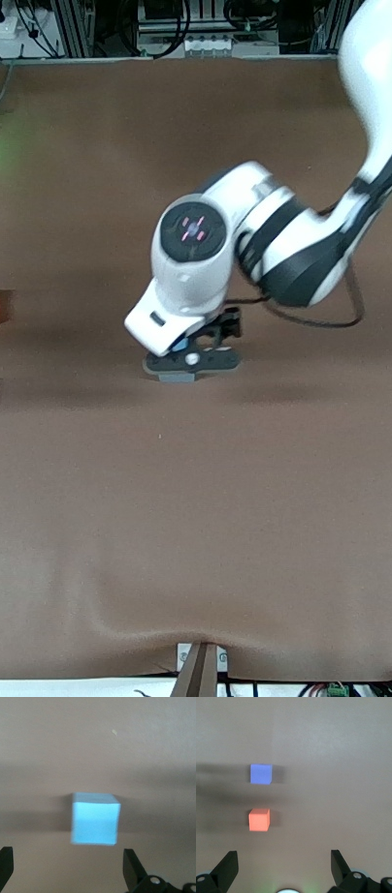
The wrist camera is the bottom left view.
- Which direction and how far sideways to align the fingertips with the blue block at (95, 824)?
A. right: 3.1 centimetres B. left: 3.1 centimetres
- A
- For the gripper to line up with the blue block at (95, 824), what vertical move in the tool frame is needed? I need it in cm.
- up: 0.6 centimetres
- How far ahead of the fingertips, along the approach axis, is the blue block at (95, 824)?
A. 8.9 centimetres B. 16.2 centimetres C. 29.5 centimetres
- A
